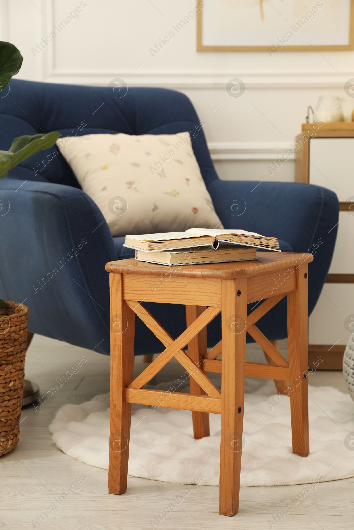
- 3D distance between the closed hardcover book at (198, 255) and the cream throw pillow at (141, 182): 0.6 m
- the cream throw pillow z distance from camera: 1.9 m
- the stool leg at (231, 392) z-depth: 1.3 m
